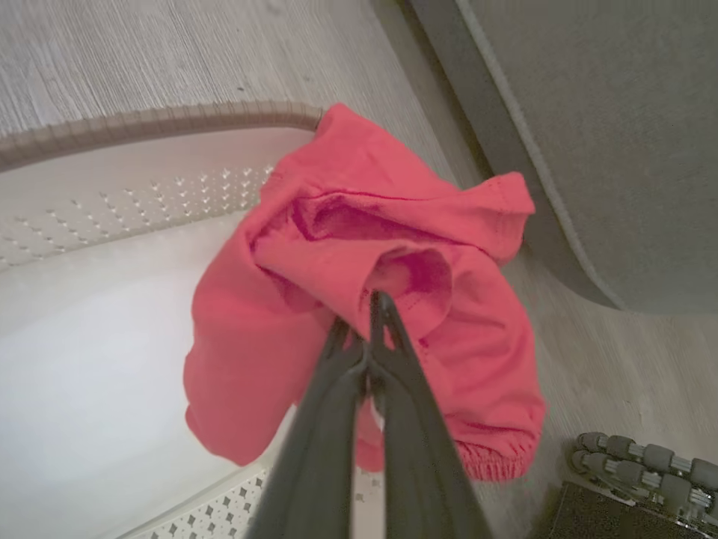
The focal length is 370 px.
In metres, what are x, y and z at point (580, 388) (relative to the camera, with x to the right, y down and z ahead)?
(0.279, 0.150, 0.448)

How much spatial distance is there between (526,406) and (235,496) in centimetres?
19.8

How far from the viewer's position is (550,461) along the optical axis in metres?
0.414

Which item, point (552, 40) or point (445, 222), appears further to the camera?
point (552, 40)

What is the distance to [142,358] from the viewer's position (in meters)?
0.242

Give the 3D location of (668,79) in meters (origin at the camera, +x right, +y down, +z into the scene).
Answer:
(0.184, -0.113, 0.198)

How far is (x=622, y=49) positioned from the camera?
0.683 ft

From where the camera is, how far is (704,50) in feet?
0.589

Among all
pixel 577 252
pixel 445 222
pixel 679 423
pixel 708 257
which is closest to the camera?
pixel 445 222

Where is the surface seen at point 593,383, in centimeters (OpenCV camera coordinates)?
(30.3, 14.8, 45.6)

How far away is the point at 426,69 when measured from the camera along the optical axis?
42.3cm

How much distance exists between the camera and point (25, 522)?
0.211 m

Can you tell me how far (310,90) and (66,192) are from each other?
10.36 inches

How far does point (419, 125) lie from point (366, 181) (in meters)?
0.291

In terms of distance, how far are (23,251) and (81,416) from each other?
0.343 feet

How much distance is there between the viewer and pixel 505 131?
0.305 metres

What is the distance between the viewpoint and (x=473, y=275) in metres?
0.159

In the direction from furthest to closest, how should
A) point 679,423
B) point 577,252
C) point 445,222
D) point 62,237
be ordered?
point 679,423
point 577,252
point 62,237
point 445,222

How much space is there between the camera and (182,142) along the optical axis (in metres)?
0.169

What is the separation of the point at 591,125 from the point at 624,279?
12.9cm

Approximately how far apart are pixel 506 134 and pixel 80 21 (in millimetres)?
377

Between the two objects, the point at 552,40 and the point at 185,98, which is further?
the point at 185,98

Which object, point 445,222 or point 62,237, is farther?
point 62,237
